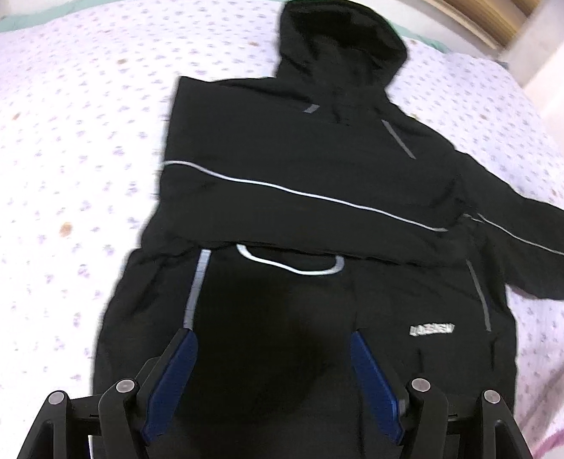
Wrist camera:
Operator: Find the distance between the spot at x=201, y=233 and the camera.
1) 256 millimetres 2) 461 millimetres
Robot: 1
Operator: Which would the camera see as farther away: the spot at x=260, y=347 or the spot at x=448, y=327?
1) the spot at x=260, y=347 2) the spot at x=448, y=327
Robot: 2
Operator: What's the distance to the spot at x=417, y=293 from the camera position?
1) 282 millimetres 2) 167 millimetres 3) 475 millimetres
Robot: 1
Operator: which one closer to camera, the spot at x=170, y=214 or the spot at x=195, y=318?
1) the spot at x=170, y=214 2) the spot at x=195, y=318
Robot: 2
